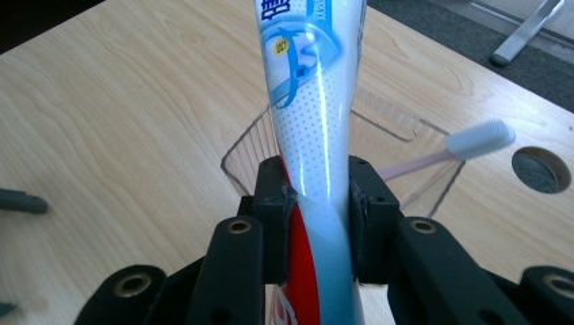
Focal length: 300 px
Question: Does the gap between the lens and the spot at (523, 207) exceed 60 cm? (Y/N)
Answer: N

Question: Distance of the spot at (130, 53) from the lens?
Answer: 36.7 cm

Question: how far away is the spot at (318, 229) from the camera in this shot
Answer: 8.1 cm

Question: depth from camera for the spot at (263, 121)
Answer: 31.1 cm

